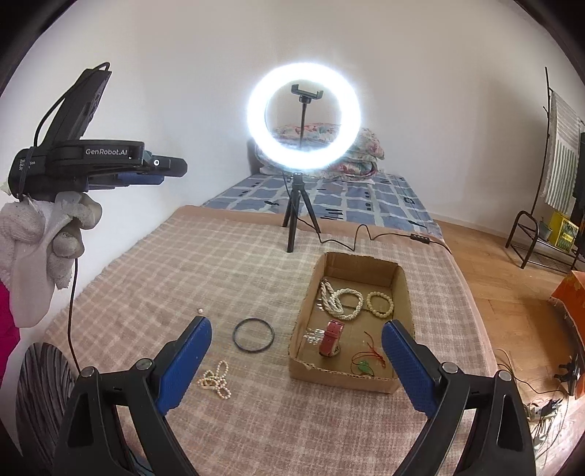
Is the spot at (x=354, y=307) farther from the camera than the spot at (x=191, y=201), or is it the other way around? Answer in a sentence.
Answer:
My answer is the spot at (x=191, y=201).
Is the spot at (x=171, y=99) farther from the camera than the spot at (x=229, y=156), or is it the other way around? Answer in a sentence.
Answer:
My answer is the spot at (x=229, y=156).
Is the spot at (x=237, y=256) farther from the camera than the spot at (x=463, y=151), or is it the other way around? Answer in a sentence.
Answer:
My answer is the spot at (x=463, y=151).
how far away is the spot at (x=342, y=232) from the camera in this shot
Tell me briefly.
Answer:
0.670 metres from the camera.
How far are the spot at (x=237, y=256) and the spot at (x=354, y=307) from each other? Tell me briefly.
Answer:
~0.311 metres
